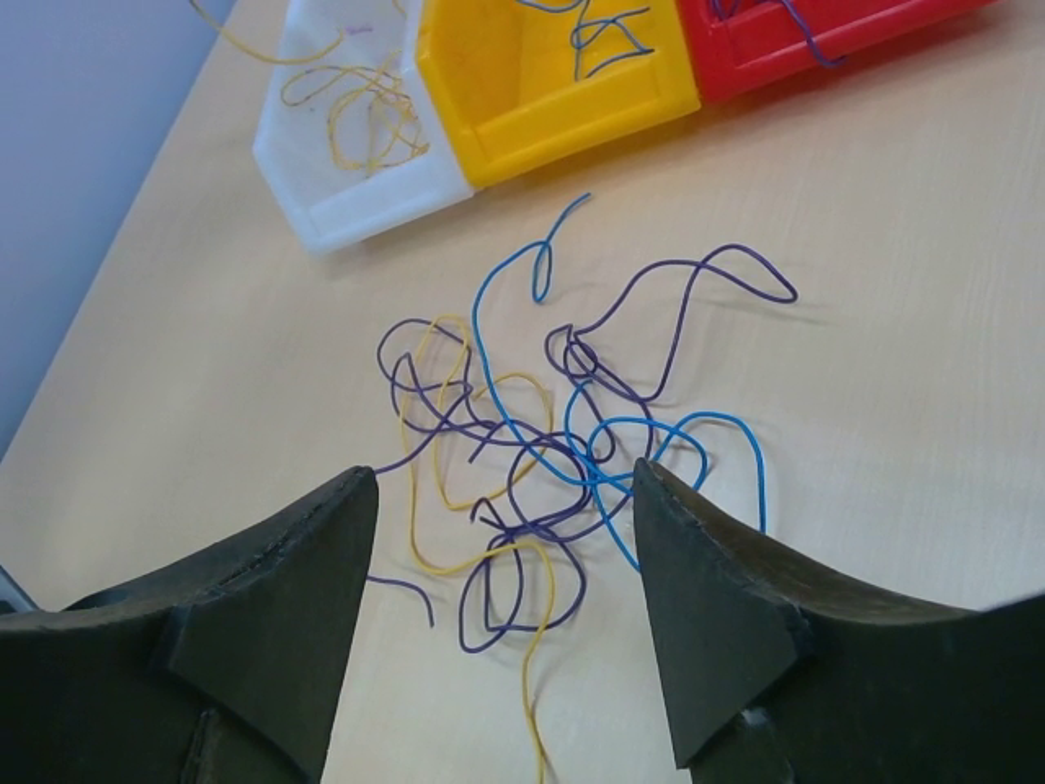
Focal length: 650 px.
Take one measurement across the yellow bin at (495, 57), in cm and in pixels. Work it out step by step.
Physical span ≈ 12.2 cm
Opposite edges: (432, 99), (682, 36)
Span in the image = √((682 − 432)² + (99 − 36)²) = 258 px
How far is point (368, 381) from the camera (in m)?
0.367
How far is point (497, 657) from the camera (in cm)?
26.7
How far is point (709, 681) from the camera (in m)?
0.090
